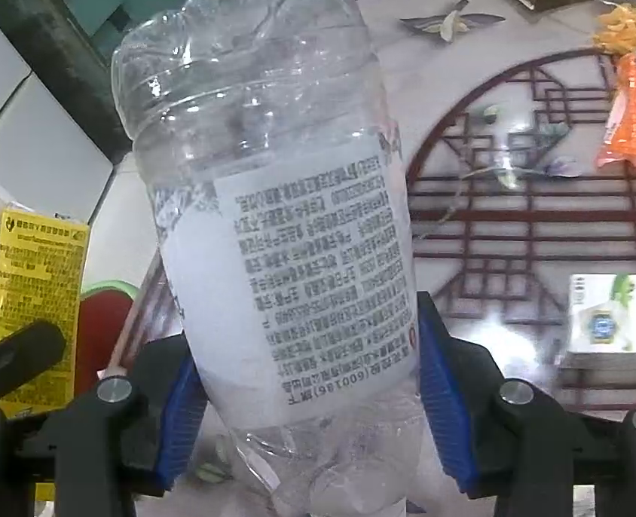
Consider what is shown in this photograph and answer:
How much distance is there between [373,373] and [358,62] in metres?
0.066

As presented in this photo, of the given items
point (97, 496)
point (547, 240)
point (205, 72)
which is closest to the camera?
point (97, 496)

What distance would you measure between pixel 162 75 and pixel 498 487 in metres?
0.096

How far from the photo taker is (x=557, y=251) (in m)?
0.313

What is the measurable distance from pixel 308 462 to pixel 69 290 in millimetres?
116

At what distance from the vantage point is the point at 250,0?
80 mm

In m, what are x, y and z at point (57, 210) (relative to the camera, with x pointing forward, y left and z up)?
(1.644, 1.043, 0.160)

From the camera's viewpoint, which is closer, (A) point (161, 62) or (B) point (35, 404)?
(A) point (161, 62)

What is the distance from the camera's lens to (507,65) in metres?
0.424

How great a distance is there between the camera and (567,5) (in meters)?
0.436

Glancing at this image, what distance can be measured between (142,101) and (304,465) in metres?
0.094

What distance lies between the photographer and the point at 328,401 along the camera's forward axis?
9.7cm

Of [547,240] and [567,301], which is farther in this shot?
[547,240]

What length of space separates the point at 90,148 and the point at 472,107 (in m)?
1.806

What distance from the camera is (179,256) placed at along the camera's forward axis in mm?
89

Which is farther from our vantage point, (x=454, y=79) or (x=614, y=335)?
(x=454, y=79)

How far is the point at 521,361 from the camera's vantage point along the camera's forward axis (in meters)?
0.286

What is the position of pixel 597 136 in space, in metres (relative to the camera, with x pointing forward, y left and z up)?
(0.346, -0.248, 0.099)

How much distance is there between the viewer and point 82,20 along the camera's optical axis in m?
1.614

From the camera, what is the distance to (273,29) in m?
0.081

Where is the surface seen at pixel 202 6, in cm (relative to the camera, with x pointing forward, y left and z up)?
(7.8, 2.3, 4.8)

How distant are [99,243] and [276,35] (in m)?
1.846

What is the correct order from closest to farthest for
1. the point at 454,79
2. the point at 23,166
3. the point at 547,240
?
the point at 547,240 → the point at 454,79 → the point at 23,166
